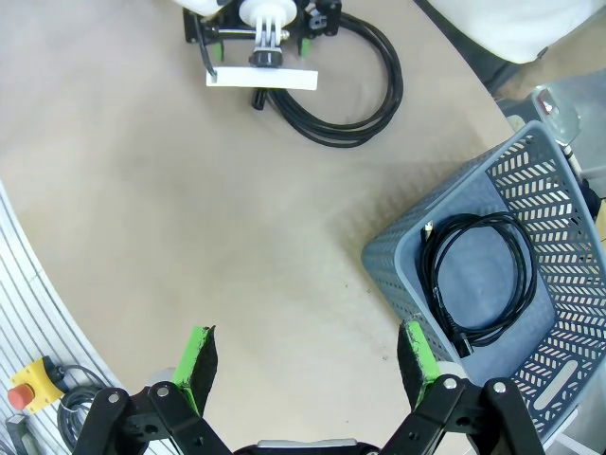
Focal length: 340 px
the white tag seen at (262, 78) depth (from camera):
21.3 centimeters
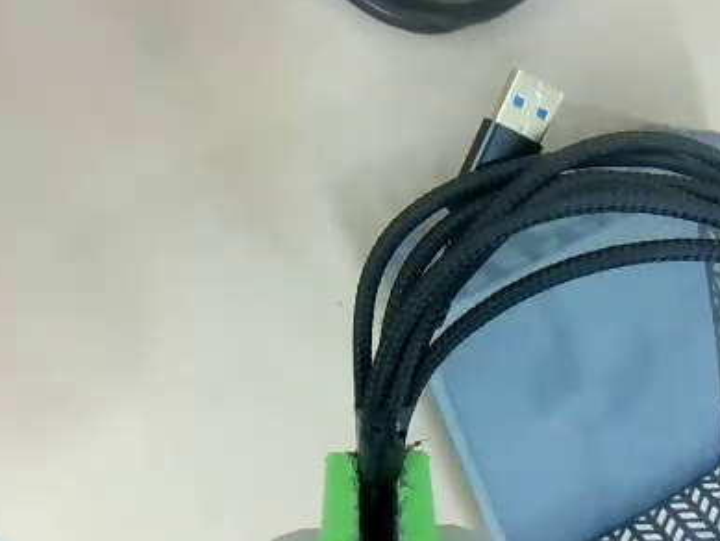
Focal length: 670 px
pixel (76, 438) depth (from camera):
36.2 centimeters
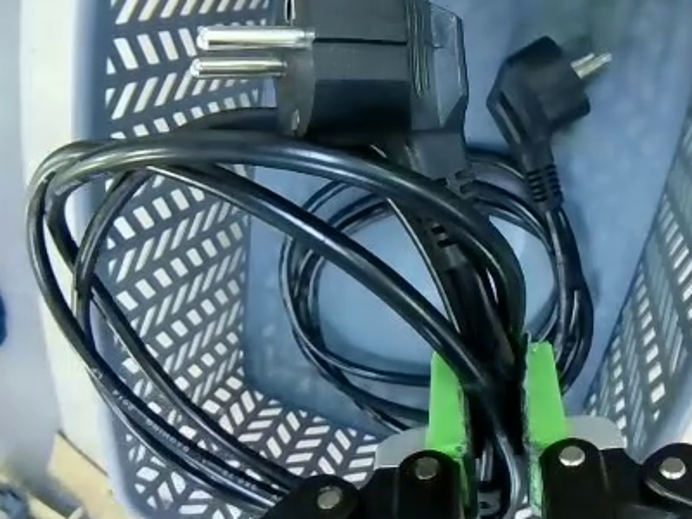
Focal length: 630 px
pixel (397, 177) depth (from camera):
11.4 centimeters
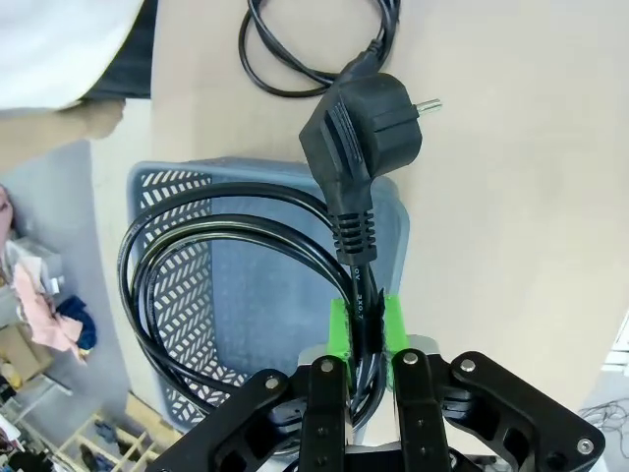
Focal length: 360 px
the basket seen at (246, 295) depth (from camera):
41.7 centimeters
